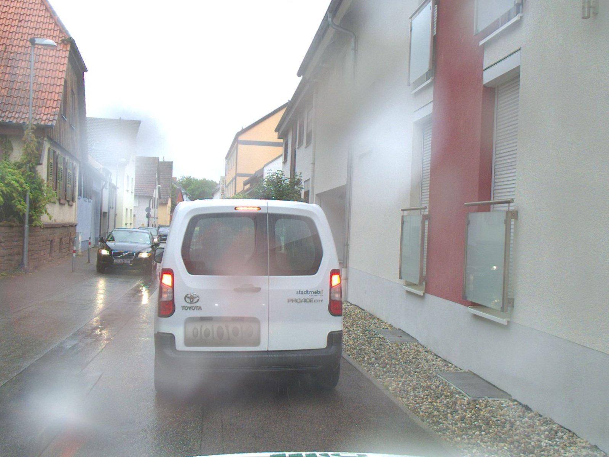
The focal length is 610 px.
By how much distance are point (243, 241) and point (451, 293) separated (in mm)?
3377

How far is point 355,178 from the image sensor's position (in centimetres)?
1381

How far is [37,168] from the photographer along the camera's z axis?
57.0 feet

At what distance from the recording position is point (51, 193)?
17971 millimetres

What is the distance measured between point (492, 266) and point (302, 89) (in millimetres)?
16092

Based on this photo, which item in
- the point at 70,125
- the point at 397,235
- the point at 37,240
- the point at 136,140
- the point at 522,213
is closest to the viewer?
the point at 522,213

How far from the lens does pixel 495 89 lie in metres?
6.93

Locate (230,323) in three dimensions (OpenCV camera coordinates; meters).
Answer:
(-0.66, 0.80, 5.41)

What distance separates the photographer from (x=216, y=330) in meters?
5.39

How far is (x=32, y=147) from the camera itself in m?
17.1

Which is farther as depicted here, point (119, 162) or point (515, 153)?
point (119, 162)

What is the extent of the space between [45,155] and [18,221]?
2632mm

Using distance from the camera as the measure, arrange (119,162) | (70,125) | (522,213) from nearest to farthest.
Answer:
(522,213)
(70,125)
(119,162)

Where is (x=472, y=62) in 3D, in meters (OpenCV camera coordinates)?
(2.01, -1.89, 7.38)

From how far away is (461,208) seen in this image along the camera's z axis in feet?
24.6

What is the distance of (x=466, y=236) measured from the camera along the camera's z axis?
7.45 meters

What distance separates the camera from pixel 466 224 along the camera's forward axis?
7443 mm

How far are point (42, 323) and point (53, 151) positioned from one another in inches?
476

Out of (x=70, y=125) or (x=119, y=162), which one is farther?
(x=119, y=162)

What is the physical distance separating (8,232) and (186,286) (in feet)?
42.8

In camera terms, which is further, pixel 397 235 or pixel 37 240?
pixel 37 240

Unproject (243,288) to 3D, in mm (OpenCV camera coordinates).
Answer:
(-544, 504, 5431)

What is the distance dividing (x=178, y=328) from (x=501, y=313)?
333cm
